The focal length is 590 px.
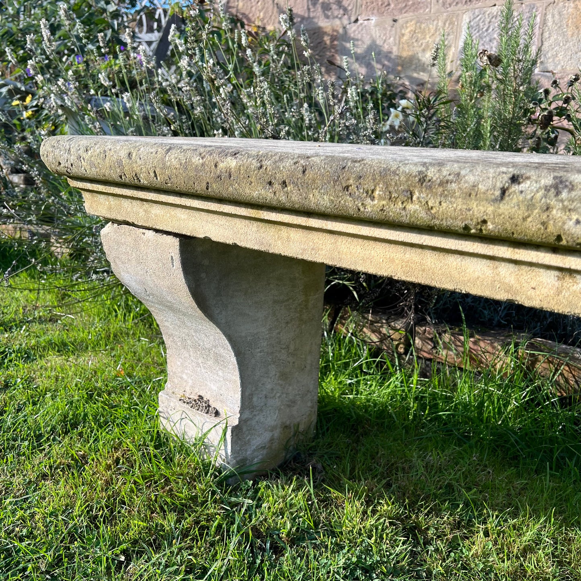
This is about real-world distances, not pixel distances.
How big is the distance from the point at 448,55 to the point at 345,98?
0.88m

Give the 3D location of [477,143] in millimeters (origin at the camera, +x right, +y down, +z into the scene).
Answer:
(746, -584, 2336)

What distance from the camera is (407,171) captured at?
0.87 metres

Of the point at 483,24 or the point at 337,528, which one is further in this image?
the point at 483,24

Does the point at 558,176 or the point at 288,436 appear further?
the point at 288,436

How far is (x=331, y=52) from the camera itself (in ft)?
11.8

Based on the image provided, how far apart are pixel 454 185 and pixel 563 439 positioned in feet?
4.51

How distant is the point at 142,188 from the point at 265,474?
3.17 ft

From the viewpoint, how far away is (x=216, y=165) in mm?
1130

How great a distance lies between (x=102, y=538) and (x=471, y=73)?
6.62 feet

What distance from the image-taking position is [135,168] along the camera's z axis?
4.28ft

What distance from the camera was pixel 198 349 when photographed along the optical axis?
175cm

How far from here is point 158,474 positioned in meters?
1.71

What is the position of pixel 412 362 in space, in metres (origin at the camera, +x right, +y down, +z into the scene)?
(0.49, 0.29, 2.36)

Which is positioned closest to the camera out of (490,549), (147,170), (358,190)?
(358,190)

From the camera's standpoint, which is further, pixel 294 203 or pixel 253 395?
pixel 253 395

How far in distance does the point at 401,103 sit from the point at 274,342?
5.59 ft

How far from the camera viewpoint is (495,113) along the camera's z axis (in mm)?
2146

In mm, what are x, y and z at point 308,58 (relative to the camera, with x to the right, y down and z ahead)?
(80, -1027, 2602)

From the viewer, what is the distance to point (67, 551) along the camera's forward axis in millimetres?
1510

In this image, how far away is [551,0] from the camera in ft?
9.09

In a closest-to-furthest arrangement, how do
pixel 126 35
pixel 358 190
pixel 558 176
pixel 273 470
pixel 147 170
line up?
pixel 558 176 → pixel 358 190 → pixel 147 170 → pixel 273 470 → pixel 126 35

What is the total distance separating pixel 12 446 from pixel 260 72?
213 centimetres
